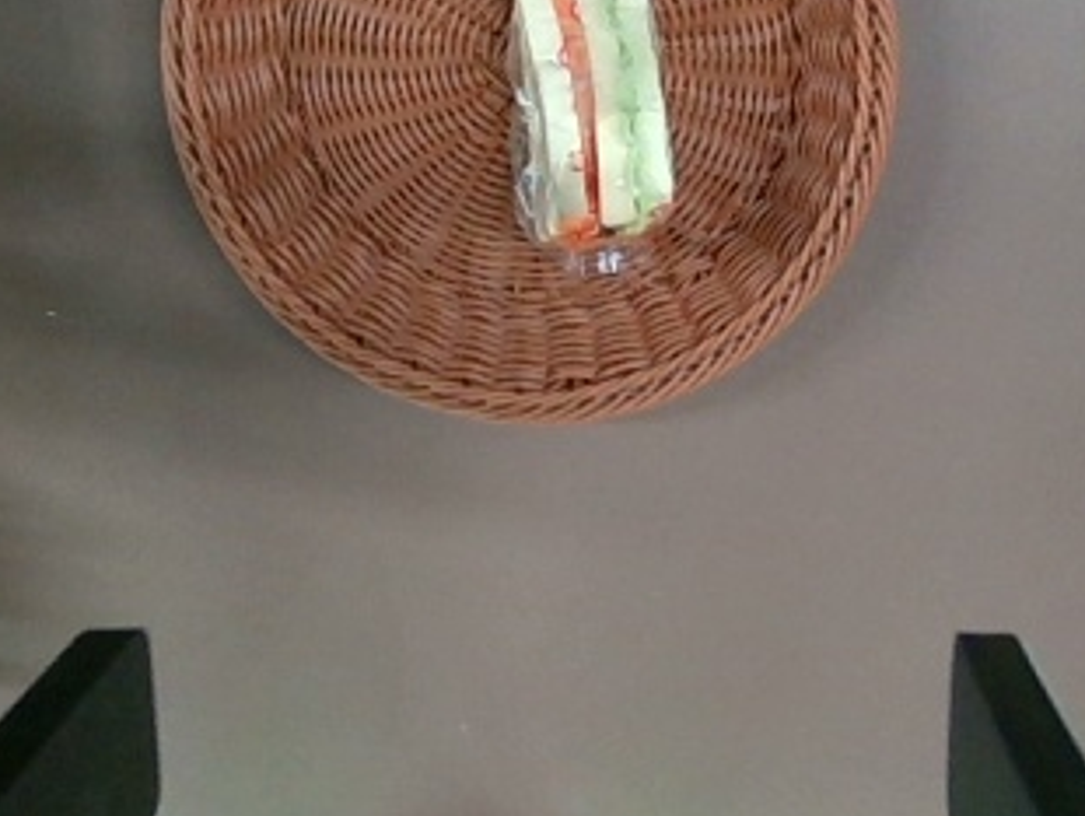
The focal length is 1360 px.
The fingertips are 44 centimeters off the table.
